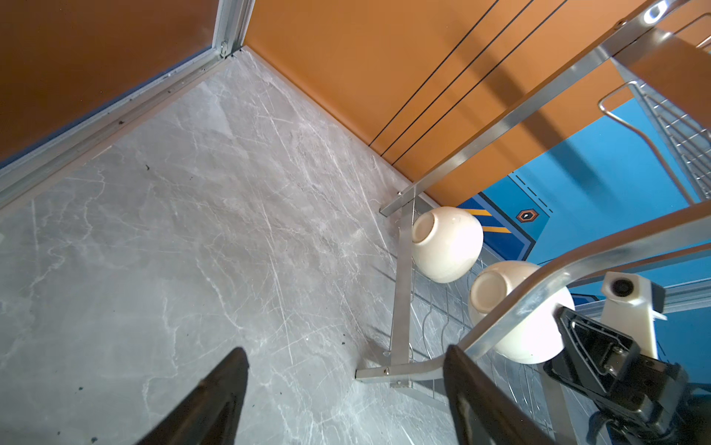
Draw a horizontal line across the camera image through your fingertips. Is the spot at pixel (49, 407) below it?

Yes.

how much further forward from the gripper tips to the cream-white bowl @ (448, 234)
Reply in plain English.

About 24.1 cm along the axis.

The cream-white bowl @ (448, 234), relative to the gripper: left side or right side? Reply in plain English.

right

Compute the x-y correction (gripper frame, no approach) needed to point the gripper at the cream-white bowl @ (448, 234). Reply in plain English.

You'd move 14.1 cm right and 8.8 cm down.

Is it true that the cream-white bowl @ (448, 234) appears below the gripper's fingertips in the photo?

No.

